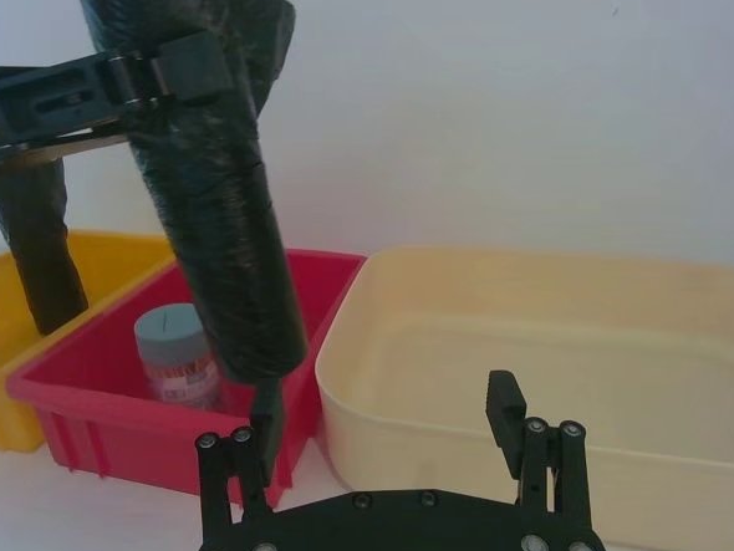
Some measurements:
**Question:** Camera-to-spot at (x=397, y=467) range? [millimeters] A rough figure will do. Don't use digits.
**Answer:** Two hundred sixty millimetres

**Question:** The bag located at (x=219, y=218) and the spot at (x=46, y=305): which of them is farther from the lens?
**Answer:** The spot at (x=46, y=305)

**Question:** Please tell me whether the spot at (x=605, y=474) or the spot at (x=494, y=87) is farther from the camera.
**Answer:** The spot at (x=494, y=87)

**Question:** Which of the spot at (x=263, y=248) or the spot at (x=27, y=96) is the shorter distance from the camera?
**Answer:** The spot at (x=27, y=96)

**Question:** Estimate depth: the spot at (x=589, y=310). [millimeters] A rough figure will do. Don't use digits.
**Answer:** Four hundred thirty-six millimetres

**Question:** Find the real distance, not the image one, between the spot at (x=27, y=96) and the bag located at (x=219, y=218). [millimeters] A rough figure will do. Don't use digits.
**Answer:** Sixty-two millimetres

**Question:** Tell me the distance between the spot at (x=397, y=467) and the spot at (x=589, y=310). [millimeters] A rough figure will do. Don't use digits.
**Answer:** Two hundred sixty-two millimetres

